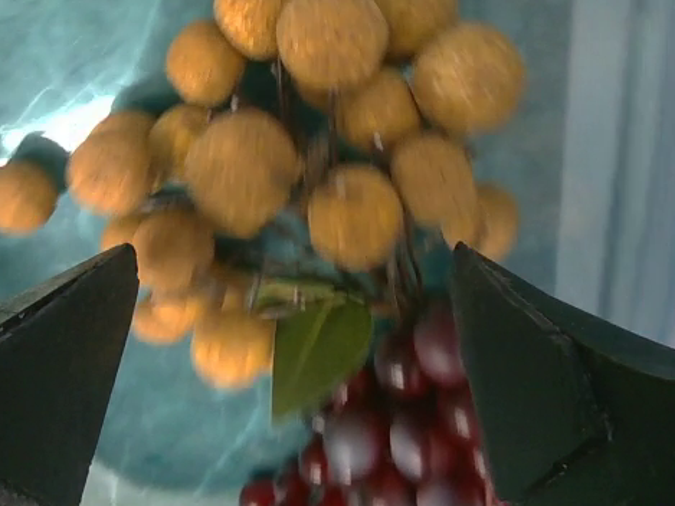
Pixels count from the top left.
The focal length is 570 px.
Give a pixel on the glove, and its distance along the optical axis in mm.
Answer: Not in frame.
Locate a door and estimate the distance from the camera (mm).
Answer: Door not found.
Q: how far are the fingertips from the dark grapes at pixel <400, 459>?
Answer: 79 millimetres.
